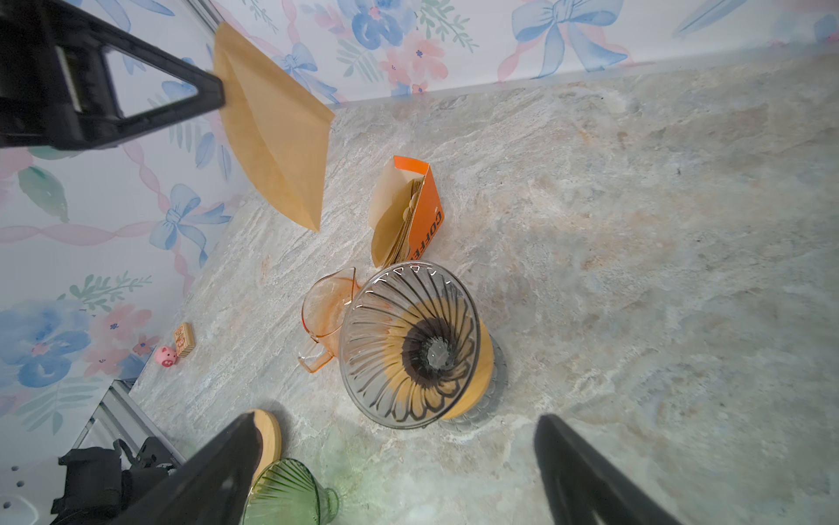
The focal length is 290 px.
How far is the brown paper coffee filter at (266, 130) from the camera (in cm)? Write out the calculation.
True size ≈ 7.1 cm
Endpoints: (240, 163), (303, 87)
Size in pixels = √((303 - 240)² + (163 - 87)²) = 99 px
Distance = focal length · true size / size in pixels = 290 · 7.1 / 99 = 20.8 cm
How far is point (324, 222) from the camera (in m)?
0.562
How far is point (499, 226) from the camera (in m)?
0.408
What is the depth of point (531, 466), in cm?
28.7
